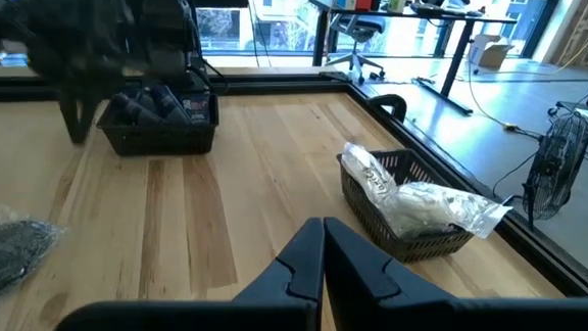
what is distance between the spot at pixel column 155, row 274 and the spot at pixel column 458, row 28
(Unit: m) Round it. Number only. 4.2
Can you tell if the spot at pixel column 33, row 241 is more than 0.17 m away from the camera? Yep
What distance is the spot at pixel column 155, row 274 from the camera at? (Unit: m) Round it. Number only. 0.3
